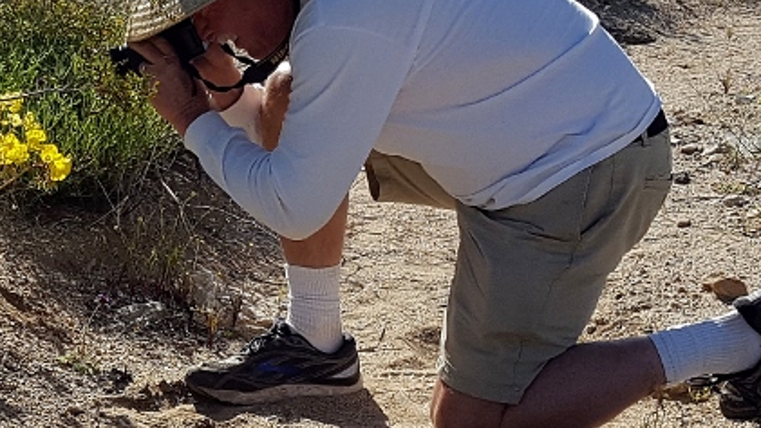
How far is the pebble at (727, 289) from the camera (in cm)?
419.1
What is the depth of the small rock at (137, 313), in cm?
399.0
